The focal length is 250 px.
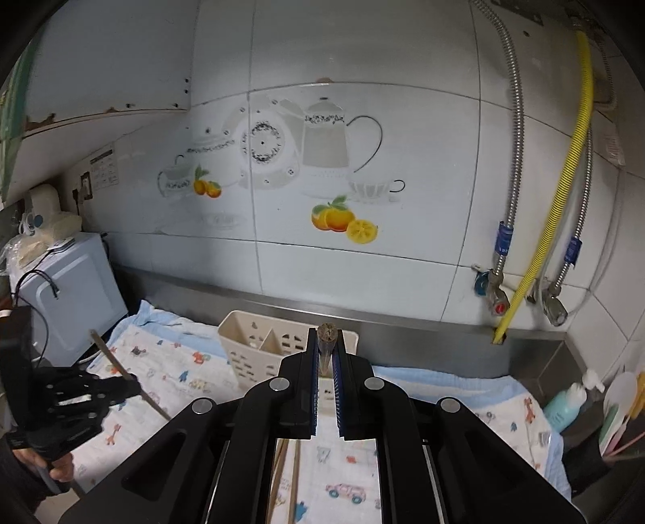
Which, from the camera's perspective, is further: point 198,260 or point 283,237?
point 198,260

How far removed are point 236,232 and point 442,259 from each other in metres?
0.344

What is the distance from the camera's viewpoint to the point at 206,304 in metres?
0.482

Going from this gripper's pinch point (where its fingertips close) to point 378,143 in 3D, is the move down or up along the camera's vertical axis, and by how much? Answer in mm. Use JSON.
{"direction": "up", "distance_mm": 209}

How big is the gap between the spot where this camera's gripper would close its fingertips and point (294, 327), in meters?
0.232

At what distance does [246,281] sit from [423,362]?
0.369 metres

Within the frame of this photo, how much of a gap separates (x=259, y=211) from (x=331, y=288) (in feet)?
0.576

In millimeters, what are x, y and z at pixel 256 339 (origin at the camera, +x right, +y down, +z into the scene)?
(-107, 106, 384)

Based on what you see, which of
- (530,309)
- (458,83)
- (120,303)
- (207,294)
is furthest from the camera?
(120,303)

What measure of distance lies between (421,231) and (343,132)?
0.581ft

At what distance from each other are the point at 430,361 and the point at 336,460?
9.60 inches

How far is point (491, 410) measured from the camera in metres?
0.323

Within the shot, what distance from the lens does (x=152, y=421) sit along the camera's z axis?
0.987 ft

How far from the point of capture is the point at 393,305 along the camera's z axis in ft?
1.322

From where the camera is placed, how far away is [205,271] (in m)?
0.478

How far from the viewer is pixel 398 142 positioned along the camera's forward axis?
0.283 m

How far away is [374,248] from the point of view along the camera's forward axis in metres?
0.364

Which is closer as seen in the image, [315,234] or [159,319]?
[315,234]

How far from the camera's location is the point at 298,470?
27.0 centimetres

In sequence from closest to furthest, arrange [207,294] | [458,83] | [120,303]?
[458,83] → [207,294] → [120,303]

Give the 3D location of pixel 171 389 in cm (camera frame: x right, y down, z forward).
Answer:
(-28.6, 22.0, 36.9)

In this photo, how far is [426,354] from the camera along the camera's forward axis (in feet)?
1.324

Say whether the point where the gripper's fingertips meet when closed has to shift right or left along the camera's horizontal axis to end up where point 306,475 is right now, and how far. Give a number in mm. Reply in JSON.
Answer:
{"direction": "left", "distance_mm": 24}

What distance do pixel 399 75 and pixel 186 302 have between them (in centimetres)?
58.6

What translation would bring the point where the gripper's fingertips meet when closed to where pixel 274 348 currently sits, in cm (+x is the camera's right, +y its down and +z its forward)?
(-7.5, 8.0, 24.4)

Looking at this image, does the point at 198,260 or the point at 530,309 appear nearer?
the point at 530,309

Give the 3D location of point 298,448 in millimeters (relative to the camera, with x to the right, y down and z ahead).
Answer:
(-35, 260, 304)
